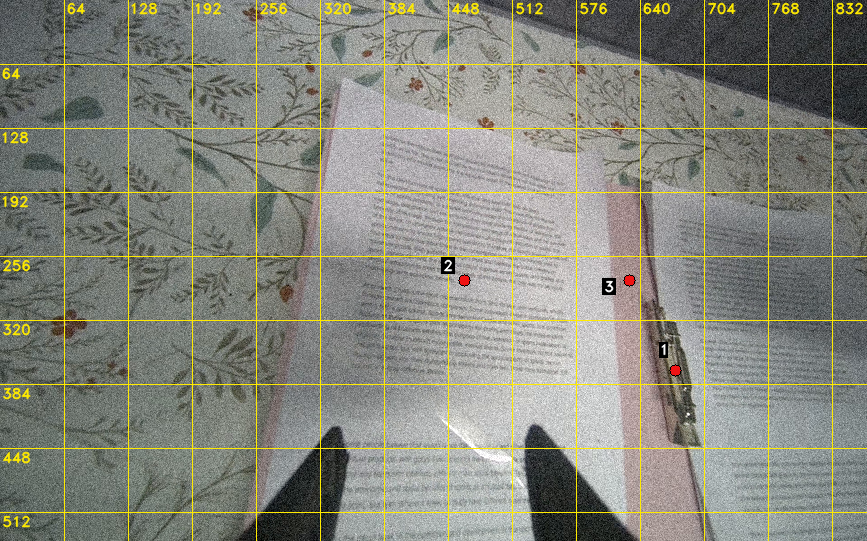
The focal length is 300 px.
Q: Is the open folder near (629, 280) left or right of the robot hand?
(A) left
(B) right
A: (B)
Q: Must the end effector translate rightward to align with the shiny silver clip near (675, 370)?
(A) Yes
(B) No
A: (A)
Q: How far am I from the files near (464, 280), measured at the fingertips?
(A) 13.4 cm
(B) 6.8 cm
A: (A)
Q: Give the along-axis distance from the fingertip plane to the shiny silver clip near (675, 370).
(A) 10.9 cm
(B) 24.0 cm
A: (A)
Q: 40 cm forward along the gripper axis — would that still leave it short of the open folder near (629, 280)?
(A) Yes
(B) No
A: (B)
